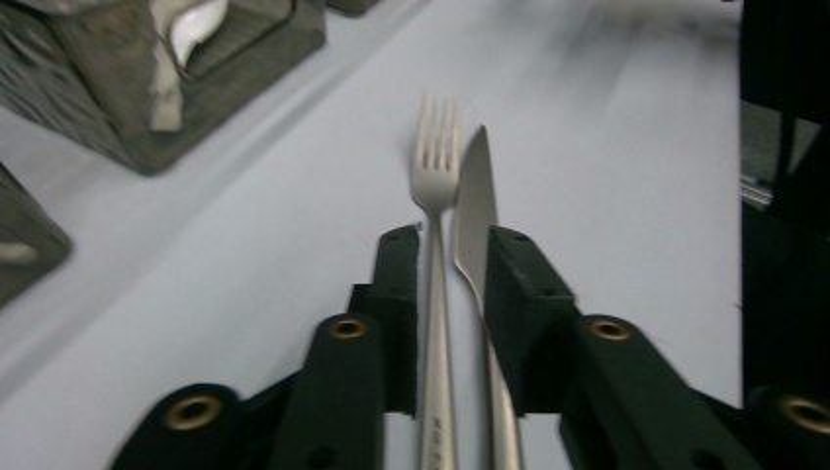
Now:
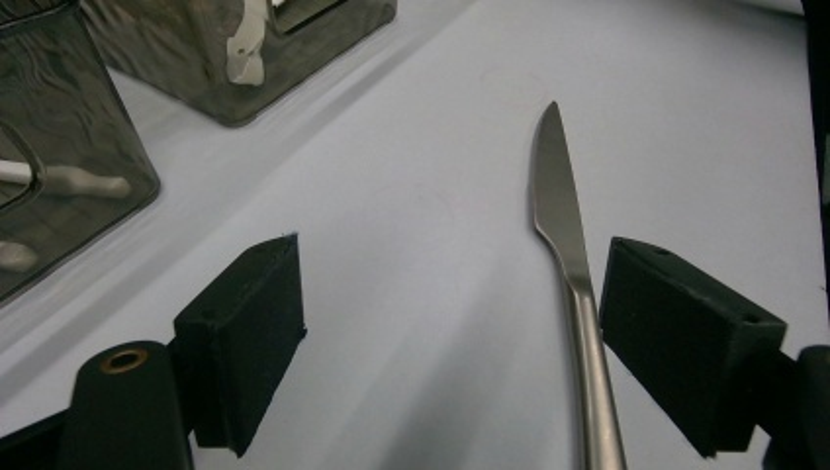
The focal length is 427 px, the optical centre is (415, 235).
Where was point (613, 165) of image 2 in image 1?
[539, 189]
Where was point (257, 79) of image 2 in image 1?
[173, 125]
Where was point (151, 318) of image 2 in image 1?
[57, 391]
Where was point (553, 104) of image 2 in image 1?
[481, 129]
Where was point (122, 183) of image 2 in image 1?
[26, 250]
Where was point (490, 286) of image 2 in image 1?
hidden
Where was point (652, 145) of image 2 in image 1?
[580, 165]
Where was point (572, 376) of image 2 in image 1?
[483, 420]
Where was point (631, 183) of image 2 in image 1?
[556, 207]
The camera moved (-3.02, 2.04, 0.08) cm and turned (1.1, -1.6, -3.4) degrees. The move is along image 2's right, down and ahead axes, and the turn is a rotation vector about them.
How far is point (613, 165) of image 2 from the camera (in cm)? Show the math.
Match in image 1: (539, 189)
Lens distortion: small
Without the rotation = (539, 189) rotated by (-1.1, 1.6, 3.4) degrees = (554, 205)
Parallax in x = 554 − 613 = -59 px
Pixels from centre = 554 − 415 = 139 px
Depth = (focal length × move right − pixels from centre × move ahead) ÷ parallax = (427 × (-3.02) − 139 × 0.08) ÷ (-59) = (-1289.54 − 11.12) ÷ (-59) = -1300.66 ÷ (-59) = 22.0 cm
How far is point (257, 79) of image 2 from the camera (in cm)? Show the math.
Match in image 1: (173, 125)
Lens distortion: small
Without the rotation = (173, 125) rotated by (-1.1, 1.6, 3.4) degrees = (196, 122)
Parallax in x = 196 − 257 = -61 px
Pixels from centre = 196 − 415 = -219 px
Depth = (focal length × move right − pixels from centre × move ahead) ÷ parallax = (427 × (-3.02) − (-219) × 0.08) ÷ (-61) = (-1289.54 − (-17.52)) ÷ (-61) = -1272.02 ÷ (-61) = 20.9 cm
